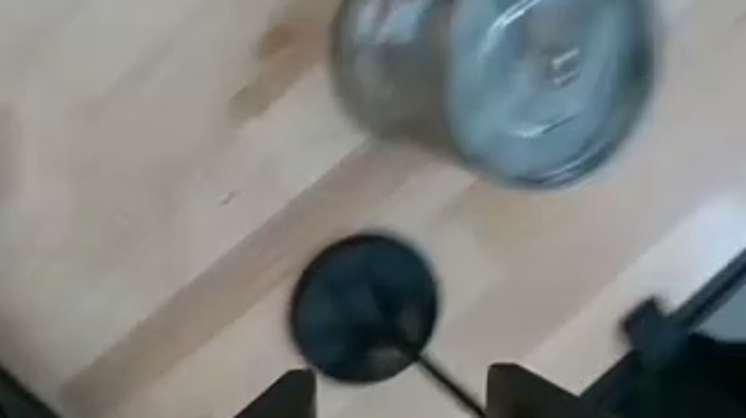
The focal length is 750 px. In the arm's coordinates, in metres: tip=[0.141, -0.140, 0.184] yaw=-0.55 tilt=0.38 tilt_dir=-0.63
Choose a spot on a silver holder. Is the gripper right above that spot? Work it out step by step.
Silver holder: pixel (497, 28)
Spot straight below the gripper: (163, 138)
Error right in the picture ≈ 0.078 m
Error up in the picture ≈ 0.042 m
Picture right, in the arm's axes = (cos(yaw), sin(yaw)) = (cos(-0.55), sin(-0.55)) = (0.853, -0.523)
Picture up, in the arm's axes = (-sin(yaw), cos(yaw)) = (0.523, 0.853)
Move = error right × picture right + error up × picture up = 0.078 × (0.853, -0.523) + 0.042 × (0.523, 0.853) = (0.088, -0.005) m
Target = tip + move = (0.141, -0.140) + (0.088, -0.005) = (0.229, -0.145) m
Length of the move = √(0.088² + (-0.005)²) = 0.088 m
Lined up (within 0.02 m)? 0.088 ≥ 0.02, so no
